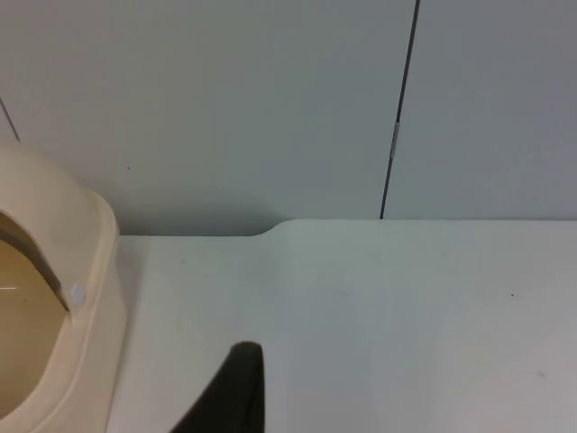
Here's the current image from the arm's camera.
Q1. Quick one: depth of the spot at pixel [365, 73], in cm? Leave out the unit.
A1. 51.3

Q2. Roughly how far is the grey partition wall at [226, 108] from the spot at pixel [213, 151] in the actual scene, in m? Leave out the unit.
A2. 0.061

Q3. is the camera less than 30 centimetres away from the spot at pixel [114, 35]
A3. No.

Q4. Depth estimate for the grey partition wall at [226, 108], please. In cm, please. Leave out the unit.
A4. 54.9

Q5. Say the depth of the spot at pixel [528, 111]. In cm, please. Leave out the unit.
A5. 54.5

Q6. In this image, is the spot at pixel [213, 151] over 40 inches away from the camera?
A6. No.

